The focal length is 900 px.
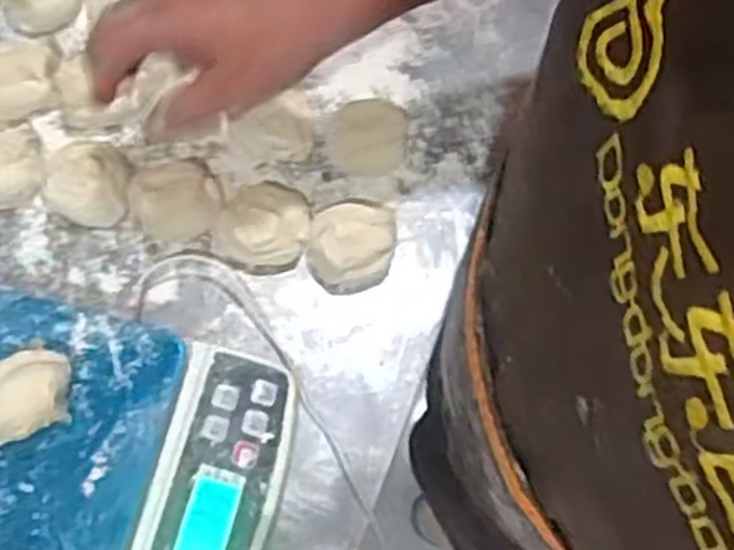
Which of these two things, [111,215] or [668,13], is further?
[111,215]

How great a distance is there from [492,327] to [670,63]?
0.172 metres

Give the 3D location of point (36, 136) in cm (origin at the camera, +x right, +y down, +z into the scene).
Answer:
(-22.2, -9.3, 60.3)

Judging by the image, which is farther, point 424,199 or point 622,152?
point 424,199

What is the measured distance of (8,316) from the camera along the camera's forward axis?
19.95 inches

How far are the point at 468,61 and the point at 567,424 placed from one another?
34.3 cm

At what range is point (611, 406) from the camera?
30.1cm

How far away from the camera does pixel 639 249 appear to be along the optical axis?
0.280 m

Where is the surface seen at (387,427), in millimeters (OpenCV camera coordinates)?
(12, 91, 542)

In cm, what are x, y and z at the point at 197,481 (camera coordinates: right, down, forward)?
(-9.3, 11.3, 49.4)

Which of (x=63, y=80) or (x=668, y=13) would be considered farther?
(x=63, y=80)

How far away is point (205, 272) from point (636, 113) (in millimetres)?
345

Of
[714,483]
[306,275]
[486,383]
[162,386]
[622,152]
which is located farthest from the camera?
[306,275]

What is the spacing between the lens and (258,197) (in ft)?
1.817

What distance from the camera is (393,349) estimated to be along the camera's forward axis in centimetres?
55.5

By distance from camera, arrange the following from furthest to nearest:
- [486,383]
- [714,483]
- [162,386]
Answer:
1. [162,386]
2. [486,383]
3. [714,483]

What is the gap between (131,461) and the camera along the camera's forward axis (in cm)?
48.5

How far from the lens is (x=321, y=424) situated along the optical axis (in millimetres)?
537

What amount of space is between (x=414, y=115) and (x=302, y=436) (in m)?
0.225

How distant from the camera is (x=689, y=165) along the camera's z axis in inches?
10.04

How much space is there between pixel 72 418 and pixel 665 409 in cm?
33.5

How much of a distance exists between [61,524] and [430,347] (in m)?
0.234

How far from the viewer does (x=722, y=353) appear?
0.245 metres
